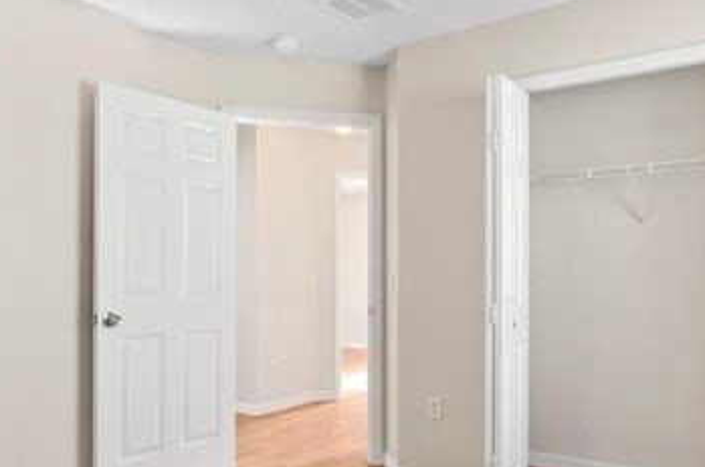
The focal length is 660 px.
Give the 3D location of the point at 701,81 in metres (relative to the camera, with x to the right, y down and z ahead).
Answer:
(1.86, -0.80, 3.42)

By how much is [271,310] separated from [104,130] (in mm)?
2641

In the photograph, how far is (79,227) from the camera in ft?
11.2

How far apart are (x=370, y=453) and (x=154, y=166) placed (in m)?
2.13

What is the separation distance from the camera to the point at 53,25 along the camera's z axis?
3.34m

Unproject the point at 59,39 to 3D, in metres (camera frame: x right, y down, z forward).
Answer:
(-1.41, -0.93, 3.37)

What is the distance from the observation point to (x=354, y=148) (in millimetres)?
6113

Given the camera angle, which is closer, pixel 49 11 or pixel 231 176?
pixel 49 11

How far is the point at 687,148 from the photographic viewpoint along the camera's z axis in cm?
345

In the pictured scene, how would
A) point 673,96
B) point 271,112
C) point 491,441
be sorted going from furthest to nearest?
point 271,112, point 673,96, point 491,441

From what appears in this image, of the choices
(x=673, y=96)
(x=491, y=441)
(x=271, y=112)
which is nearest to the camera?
(x=491, y=441)

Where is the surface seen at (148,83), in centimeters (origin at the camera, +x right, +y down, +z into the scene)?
(-112, -82, 380)

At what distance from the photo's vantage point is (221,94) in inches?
162

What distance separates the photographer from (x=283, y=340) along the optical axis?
226 inches

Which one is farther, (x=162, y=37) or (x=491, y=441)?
(x=162, y=37)

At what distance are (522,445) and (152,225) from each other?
2.23 metres

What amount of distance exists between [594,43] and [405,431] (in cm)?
230

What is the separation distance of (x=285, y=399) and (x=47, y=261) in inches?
113

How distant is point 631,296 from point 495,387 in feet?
3.81

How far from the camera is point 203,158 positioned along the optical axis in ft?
12.5

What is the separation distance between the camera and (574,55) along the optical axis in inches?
127

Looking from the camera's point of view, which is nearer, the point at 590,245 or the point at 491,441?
the point at 491,441

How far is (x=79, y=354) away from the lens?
3401 millimetres
